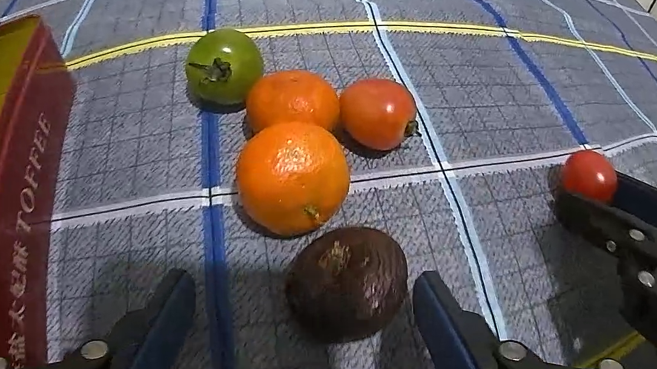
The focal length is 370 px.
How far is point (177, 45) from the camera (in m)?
0.20
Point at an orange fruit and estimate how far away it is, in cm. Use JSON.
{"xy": [292, 169], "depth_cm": 11.7}
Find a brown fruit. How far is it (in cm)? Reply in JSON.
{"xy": [346, 286], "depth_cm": 10.6}
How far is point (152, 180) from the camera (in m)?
0.15
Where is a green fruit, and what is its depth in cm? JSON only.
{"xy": [225, 62], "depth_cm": 15.2}
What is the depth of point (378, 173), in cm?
16.0
